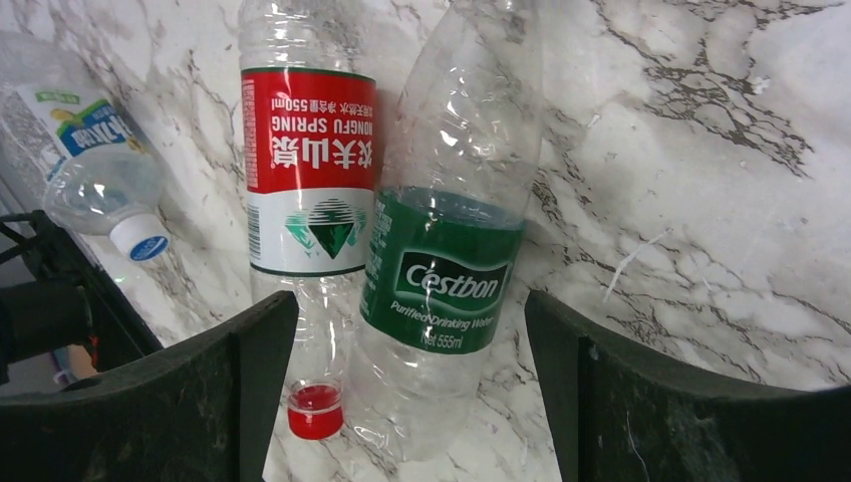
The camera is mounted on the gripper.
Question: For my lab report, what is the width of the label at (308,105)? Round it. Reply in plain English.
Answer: Looks like 2 inches.

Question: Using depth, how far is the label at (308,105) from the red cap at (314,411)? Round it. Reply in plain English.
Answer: My estimate is 6 inches.

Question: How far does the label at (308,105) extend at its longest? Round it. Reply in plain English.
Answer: Roughly 4 inches.

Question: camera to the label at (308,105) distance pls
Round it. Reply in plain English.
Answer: 7 inches or so.

